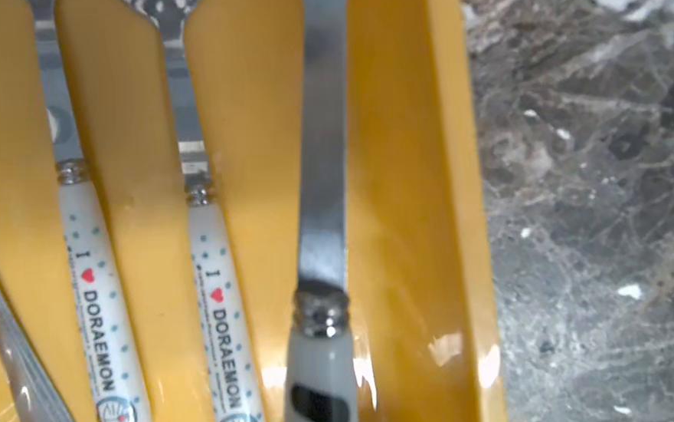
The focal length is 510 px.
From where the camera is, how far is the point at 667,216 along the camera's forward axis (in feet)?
0.558

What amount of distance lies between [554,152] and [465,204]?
0.276 ft

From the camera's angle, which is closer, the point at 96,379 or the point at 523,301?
the point at 96,379

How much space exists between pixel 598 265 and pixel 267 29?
0.125 m

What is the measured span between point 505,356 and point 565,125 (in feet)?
0.236

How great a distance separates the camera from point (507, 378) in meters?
0.177

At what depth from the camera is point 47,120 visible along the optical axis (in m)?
0.140

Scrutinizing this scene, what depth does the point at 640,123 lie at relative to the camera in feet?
0.533

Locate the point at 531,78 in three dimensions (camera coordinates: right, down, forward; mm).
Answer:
(57, -37, 156)

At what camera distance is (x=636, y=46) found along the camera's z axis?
0.516 ft

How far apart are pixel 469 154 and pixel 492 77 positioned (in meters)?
0.074

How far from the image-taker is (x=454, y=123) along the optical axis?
8.9 centimetres

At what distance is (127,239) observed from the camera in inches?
5.88

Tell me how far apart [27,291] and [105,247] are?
0.031 m

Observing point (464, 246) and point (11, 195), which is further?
point (11, 195)

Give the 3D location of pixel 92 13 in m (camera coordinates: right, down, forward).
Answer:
(-0.067, -0.050, 0.136)

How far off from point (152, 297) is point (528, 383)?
0.126 m

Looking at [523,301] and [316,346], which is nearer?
[316,346]

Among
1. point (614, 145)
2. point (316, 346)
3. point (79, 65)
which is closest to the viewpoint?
point (316, 346)

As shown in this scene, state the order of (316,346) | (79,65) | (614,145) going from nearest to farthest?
(316,346) → (79,65) → (614,145)

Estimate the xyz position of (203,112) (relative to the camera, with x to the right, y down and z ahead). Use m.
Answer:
(-0.038, -0.026, 0.144)

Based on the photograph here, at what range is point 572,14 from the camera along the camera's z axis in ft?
0.504

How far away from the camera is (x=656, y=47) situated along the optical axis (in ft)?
0.518
